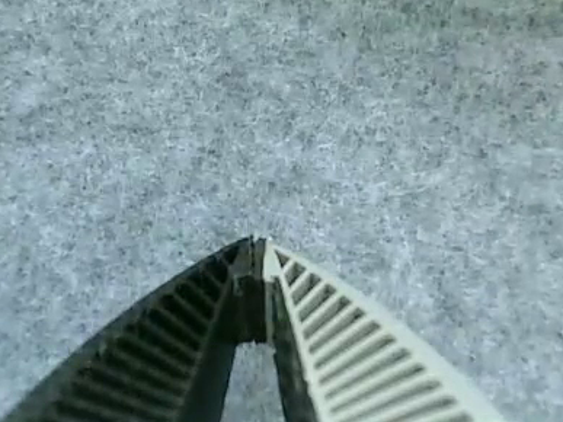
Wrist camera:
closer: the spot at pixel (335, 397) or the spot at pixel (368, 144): the spot at pixel (335, 397)
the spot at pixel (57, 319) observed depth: 14.0 cm
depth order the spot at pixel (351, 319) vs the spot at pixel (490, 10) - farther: the spot at pixel (490, 10)
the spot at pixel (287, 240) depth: 14.2 cm
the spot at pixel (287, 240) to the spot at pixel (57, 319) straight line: 5.0 cm
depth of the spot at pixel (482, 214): 14.3 cm
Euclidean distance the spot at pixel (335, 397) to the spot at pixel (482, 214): 6.3 cm
